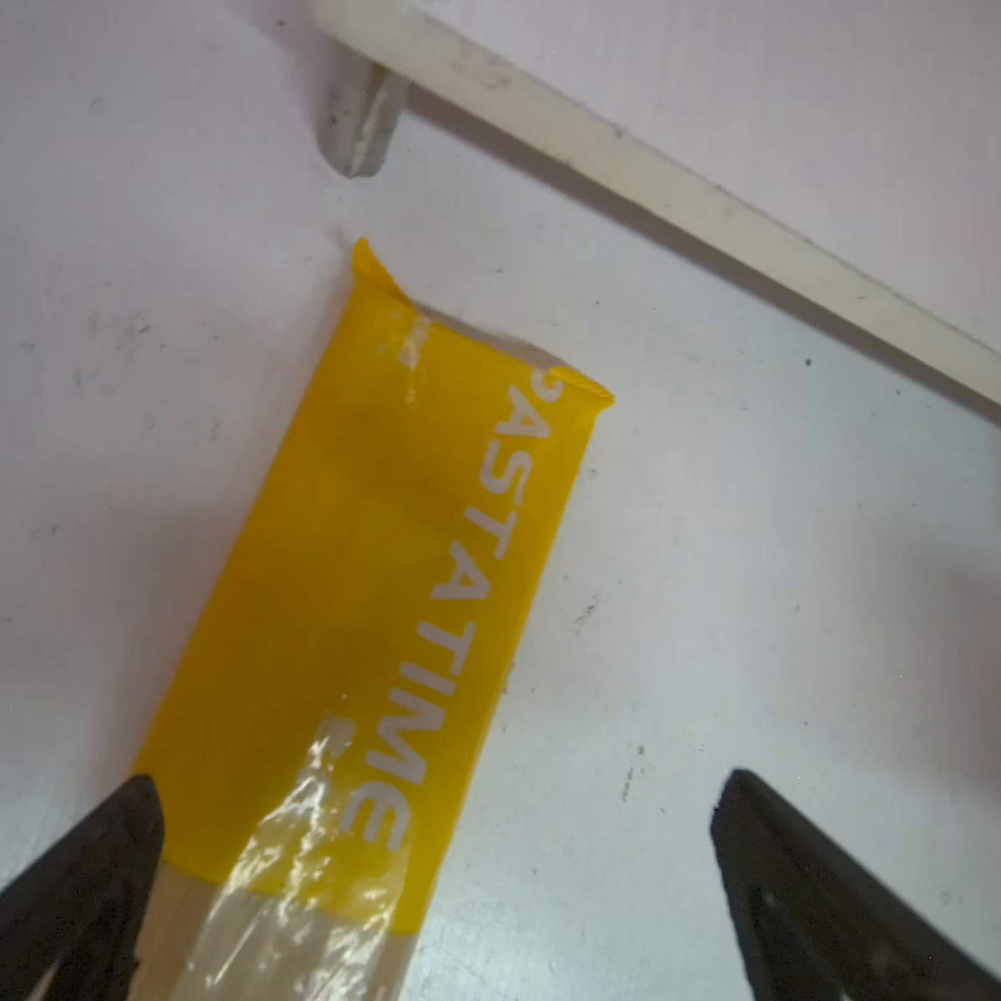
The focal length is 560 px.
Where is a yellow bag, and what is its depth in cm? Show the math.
Pixel: (325, 714)
Edges: (207, 604), (494, 707)
Span in pixels = sqrt((494 - 207)**2 + (707 - 604)**2) = 305 px
Physical span ~ 7.7 cm
Depth = focal length * physical span / span in pixels = 560 * 7.7 / 305 = 14.1 cm
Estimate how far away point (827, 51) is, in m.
0.167
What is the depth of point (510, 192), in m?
0.201
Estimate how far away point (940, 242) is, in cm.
17.4
